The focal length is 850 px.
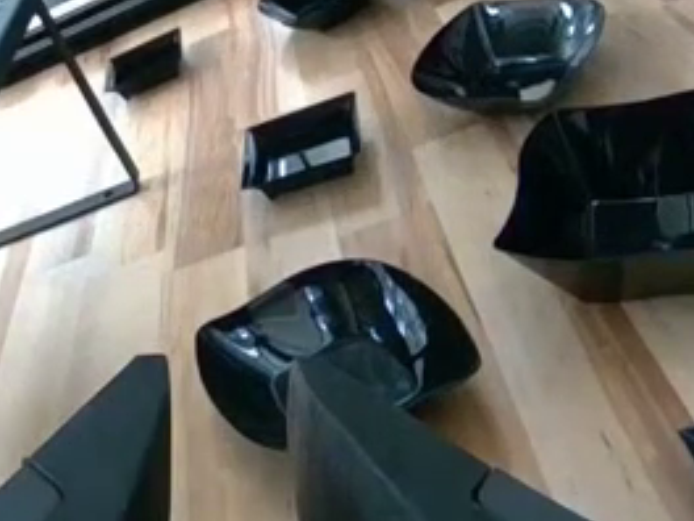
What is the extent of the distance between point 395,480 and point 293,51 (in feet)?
1.729

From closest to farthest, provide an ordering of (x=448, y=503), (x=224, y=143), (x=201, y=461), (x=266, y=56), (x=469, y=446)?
(x=448, y=503) < (x=469, y=446) < (x=201, y=461) < (x=224, y=143) < (x=266, y=56)

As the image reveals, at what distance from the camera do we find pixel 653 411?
279mm

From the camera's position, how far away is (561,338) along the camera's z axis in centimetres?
31.3

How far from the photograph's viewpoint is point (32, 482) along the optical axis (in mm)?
66

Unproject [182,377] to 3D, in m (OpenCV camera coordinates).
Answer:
(-0.071, 0.050, 0.359)

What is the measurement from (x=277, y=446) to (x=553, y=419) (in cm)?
8.7

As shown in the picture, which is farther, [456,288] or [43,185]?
[43,185]

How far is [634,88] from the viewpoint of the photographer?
0.415 metres

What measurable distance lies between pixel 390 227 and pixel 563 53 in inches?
4.83

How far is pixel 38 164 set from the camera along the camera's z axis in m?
0.585

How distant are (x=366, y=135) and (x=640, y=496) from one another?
0.825 ft

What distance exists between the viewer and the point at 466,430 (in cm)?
29.3

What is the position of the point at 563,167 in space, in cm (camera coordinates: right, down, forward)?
(7.8, -3.5, 34.2)

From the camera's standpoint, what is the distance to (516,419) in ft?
0.957

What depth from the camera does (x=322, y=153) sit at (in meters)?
0.441

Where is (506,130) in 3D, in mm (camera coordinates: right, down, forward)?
(71, -61, 421)

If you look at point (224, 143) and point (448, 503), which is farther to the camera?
point (224, 143)

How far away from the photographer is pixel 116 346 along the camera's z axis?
39.0cm

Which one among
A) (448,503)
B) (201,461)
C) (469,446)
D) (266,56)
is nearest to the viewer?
(448,503)

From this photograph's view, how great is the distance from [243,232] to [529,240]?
15.7 cm

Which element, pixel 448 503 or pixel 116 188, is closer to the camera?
pixel 448 503

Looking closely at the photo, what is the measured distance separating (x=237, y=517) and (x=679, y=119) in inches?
8.18
